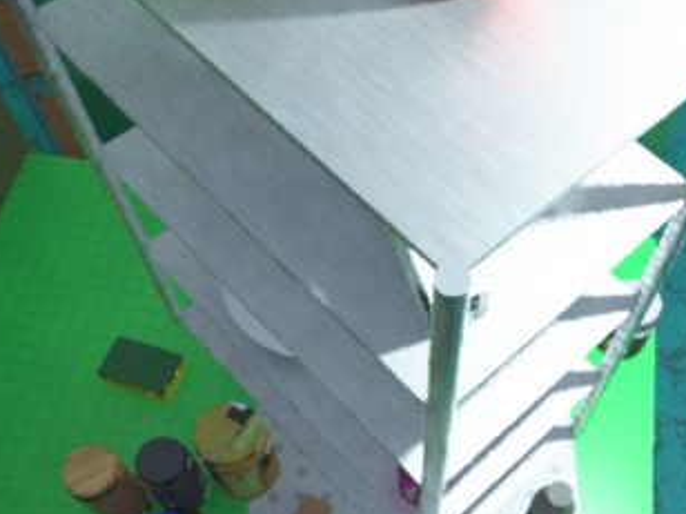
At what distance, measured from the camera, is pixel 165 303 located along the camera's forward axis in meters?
1.13

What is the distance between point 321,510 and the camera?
0.99 meters

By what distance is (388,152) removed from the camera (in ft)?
1.41

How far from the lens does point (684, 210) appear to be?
2.060ft

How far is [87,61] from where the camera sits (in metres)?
0.72

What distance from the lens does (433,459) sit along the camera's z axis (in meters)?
0.57

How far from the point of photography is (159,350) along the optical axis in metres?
1.12

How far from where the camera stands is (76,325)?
3.899 feet

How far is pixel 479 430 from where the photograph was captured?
2.286ft
